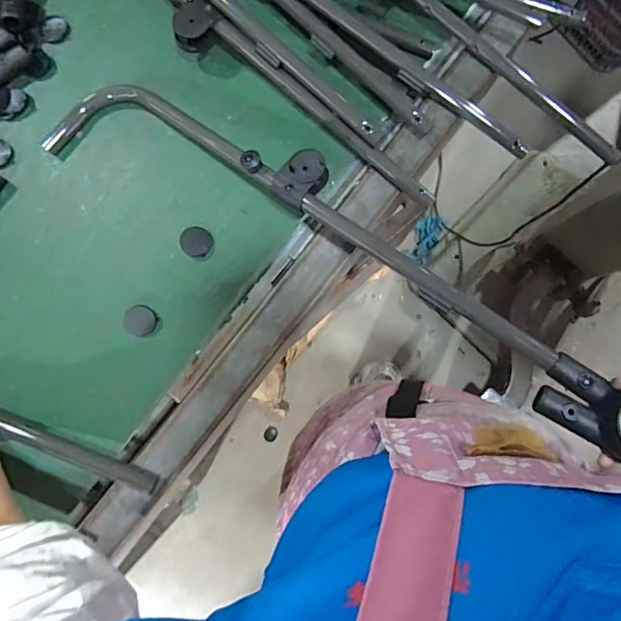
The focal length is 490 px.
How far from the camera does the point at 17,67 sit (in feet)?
1.901

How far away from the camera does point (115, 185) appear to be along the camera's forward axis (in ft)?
1.895

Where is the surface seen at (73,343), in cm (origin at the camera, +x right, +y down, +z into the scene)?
(-26.3, 3.2, 56.7)

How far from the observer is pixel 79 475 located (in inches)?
21.84

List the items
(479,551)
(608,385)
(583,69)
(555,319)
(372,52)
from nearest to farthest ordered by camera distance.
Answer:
(479,551), (608,385), (372,52), (555,319), (583,69)

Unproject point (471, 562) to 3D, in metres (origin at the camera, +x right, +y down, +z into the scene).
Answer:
(0.070, 0.107, 0.217)

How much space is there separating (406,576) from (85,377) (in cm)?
45.7

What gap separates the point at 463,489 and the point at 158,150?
1.661 feet

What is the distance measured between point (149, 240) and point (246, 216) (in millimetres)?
115

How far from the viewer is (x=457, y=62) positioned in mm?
557

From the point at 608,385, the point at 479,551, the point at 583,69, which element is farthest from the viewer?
the point at 583,69

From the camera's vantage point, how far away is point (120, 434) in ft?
1.845

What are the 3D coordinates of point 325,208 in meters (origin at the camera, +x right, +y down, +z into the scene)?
(0.016, -0.106, 0.484)

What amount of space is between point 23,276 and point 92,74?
10.18 inches

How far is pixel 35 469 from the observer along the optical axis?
0.555 metres

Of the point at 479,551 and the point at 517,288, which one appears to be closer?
the point at 479,551

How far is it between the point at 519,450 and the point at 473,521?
0.070 metres

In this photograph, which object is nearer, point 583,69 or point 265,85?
point 265,85

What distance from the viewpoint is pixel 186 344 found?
560mm

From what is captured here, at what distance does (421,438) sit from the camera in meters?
0.302

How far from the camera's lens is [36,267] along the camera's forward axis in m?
0.575

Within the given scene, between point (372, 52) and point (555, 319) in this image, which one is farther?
point (555, 319)

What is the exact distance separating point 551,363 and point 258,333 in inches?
11.49
